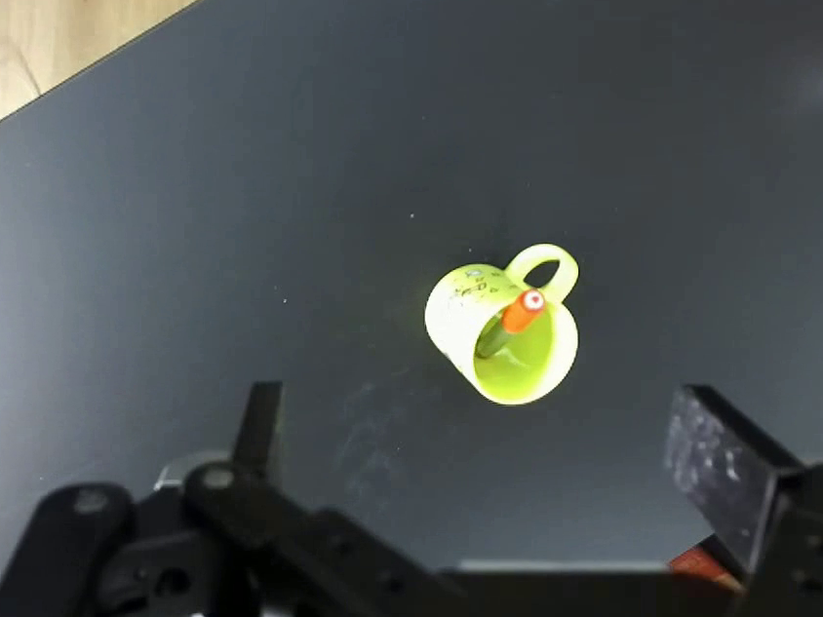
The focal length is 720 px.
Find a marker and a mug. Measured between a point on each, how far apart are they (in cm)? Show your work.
Marker: at (525, 311), depth ≈ 48.3 cm
Mug: at (464, 309), depth ≈ 53.7 cm
Difference across the image ≈ 3.2 cm
Depth difference = 53.7 - 48.3 = 5.4 cm
Total distance = √(difference across the image² + depth difference²) = √(3.2² + 5.4²) = 6.3 cm
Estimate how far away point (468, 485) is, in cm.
66.9
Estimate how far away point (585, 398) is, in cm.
66.8
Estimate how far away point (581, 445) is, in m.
0.687
